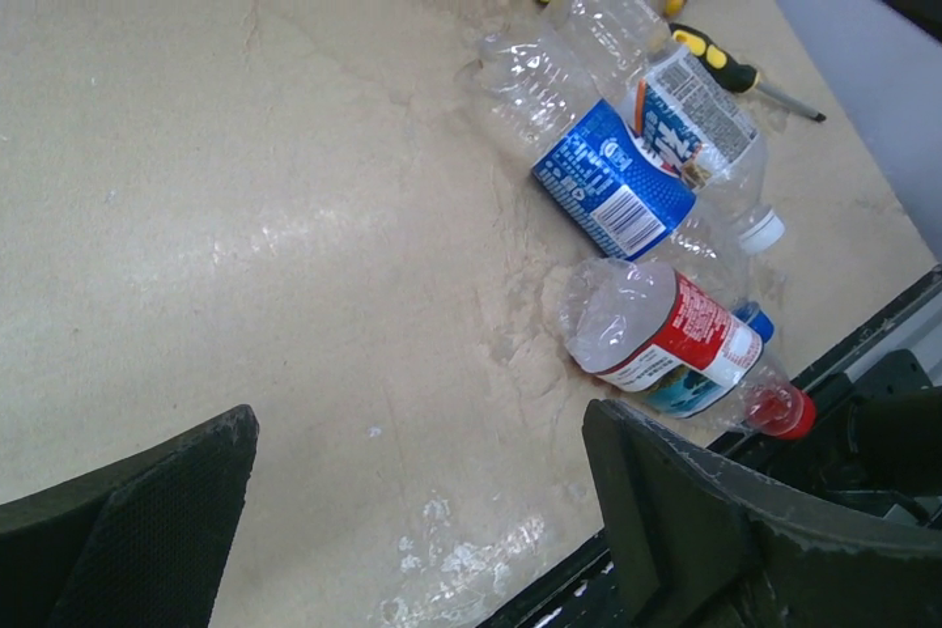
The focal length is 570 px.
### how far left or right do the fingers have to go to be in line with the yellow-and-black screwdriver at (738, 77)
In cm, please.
right by 22.4 cm

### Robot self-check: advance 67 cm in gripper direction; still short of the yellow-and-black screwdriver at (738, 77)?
no

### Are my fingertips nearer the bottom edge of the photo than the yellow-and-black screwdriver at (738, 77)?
yes

